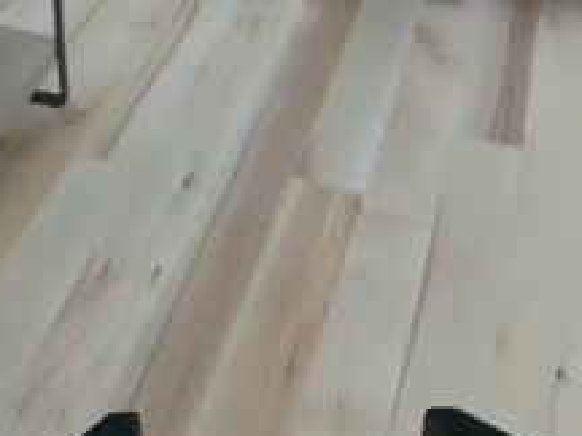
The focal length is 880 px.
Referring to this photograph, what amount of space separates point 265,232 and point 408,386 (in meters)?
0.125

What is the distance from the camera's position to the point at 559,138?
60.9cm

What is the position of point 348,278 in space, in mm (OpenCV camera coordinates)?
(31, 34, 490)

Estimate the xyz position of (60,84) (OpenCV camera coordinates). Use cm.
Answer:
(-15.2, -8.7, 57.1)

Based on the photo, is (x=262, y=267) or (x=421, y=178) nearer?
(x=262, y=267)

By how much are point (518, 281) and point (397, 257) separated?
69 mm

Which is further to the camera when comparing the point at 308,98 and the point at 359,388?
the point at 308,98

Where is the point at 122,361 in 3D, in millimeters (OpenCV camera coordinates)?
(-85, 72, 429)

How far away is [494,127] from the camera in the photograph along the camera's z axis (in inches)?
23.94

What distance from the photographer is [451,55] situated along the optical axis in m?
0.667

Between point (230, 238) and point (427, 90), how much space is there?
207mm

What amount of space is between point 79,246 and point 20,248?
0.108 feet

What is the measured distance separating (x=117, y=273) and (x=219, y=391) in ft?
0.309

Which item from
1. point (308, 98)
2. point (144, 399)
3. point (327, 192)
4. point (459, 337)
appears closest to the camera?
point (144, 399)

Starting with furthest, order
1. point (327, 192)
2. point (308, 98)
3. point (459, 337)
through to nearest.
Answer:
point (308, 98), point (327, 192), point (459, 337)

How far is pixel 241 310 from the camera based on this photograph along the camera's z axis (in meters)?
0.463

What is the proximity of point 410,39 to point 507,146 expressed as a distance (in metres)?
0.130

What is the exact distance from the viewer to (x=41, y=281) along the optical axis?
458 millimetres

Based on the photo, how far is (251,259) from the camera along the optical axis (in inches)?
19.32

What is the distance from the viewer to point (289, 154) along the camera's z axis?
22.12 inches

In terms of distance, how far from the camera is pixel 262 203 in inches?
20.68

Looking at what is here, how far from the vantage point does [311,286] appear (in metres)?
0.483

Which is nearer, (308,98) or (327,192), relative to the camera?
(327,192)
